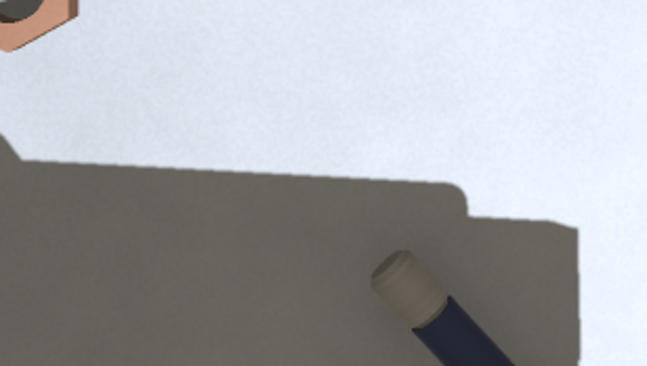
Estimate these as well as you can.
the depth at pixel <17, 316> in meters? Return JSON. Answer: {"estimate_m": 0.222}
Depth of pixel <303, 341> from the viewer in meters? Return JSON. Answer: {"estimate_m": 0.224}
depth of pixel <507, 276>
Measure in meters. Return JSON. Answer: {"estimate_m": 0.222}
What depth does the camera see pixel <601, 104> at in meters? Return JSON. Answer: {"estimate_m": 0.217}
